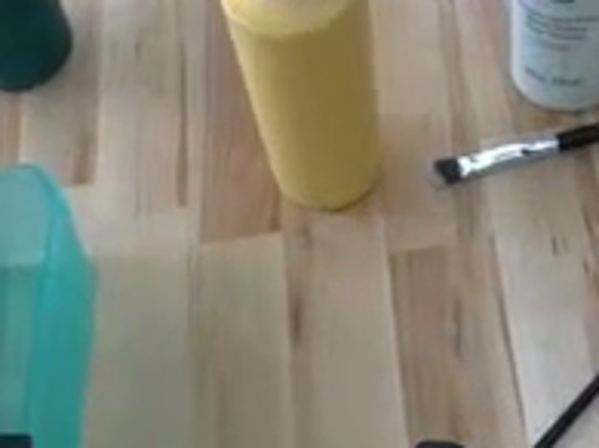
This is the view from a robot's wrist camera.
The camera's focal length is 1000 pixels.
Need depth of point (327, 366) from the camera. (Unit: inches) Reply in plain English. Point (327, 366) lies at roughly 16.3in from the camera.
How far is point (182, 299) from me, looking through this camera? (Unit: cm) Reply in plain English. The depth of point (182, 299) is 44.3cm.
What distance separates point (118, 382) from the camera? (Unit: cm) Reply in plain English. Looking through the camera, point (118, 382) is about 42.8cm away.
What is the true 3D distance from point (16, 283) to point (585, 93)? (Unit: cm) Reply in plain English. The distance separating point (16, 283) and point (585, 93) is roughly 26.5cm.
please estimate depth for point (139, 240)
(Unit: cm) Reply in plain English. The distance between the lens and point (139, 240) is 46.4cm.
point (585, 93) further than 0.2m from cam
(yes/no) Yes
